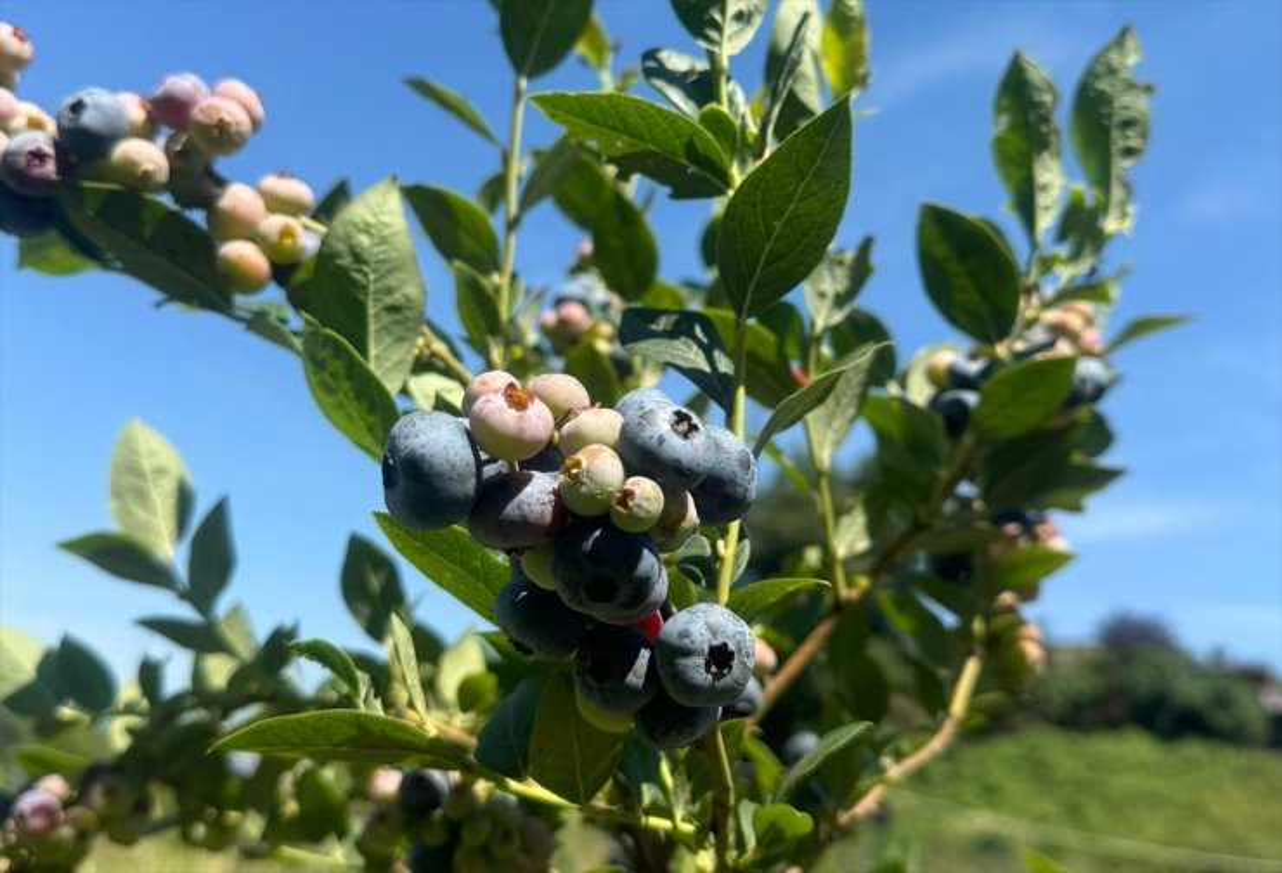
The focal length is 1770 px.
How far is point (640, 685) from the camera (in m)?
0.254
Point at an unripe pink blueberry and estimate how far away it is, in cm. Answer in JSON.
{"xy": [511, 423], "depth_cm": 24.1}
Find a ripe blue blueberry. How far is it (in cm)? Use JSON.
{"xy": [430, 472], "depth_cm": 23.7}
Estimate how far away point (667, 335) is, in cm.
29.2
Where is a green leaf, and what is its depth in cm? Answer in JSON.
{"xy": [342, 740], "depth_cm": 26.8}
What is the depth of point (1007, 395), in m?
0.386
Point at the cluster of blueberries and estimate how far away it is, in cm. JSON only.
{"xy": [591, 537], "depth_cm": 23.8}
